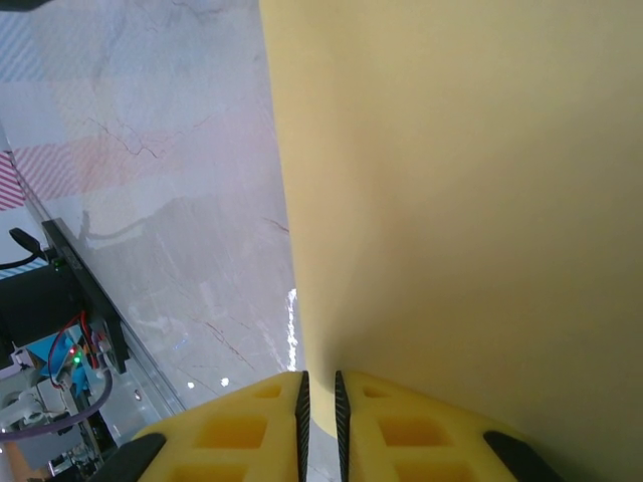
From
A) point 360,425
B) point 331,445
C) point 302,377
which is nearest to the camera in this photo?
point 360,425

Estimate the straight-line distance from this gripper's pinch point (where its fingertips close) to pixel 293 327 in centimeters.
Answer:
1.9

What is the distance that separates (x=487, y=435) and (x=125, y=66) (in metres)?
0.148

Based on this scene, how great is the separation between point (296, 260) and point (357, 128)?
38 millimetres

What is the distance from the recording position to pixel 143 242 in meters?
0.187

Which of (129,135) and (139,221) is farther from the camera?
(139,221)

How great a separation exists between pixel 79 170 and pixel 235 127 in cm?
19.3

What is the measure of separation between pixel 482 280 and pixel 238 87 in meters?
0.066

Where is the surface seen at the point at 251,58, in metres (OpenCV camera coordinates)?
(-0.014, -0.038, 0.082)

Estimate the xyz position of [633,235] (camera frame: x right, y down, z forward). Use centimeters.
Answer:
(3.5, -0.1, 4.3)

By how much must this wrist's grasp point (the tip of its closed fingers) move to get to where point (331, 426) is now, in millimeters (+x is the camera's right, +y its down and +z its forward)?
(2, 15, 14)

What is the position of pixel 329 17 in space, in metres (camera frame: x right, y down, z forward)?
(0.002, -0.037, 0.064)

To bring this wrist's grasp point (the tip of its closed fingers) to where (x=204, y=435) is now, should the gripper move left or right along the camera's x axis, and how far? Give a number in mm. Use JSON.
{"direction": "left", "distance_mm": 20}

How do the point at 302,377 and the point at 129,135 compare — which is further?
the point at 129,135

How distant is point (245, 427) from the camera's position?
69 millimetres

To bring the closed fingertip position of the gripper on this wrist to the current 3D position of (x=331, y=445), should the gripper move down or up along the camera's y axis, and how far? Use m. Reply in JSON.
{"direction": "down", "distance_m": 0.023}

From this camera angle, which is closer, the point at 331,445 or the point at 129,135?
the point at 331,445

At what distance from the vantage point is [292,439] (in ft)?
0.211

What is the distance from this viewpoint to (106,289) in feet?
0.997

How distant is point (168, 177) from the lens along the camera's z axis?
137 millimetres

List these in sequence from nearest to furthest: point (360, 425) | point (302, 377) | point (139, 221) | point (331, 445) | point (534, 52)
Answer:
point (534, 52) → point (360, 425) → point (302, 377) → point (331, 445) → point (139, 221)

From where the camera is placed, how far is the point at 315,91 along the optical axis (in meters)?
0.071

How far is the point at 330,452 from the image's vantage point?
0.373 ft

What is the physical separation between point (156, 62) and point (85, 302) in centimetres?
30.4

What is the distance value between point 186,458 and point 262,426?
1.4 centimetres

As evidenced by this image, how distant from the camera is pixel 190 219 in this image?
0.441 ft

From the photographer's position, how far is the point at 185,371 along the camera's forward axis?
0.679ft
